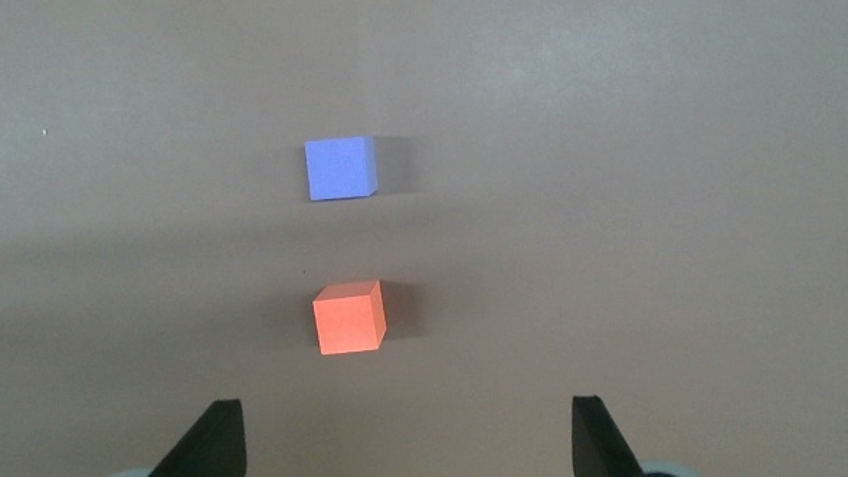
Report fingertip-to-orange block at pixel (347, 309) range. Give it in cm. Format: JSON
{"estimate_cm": 43.6}
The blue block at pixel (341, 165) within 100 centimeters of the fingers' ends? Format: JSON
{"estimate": true}
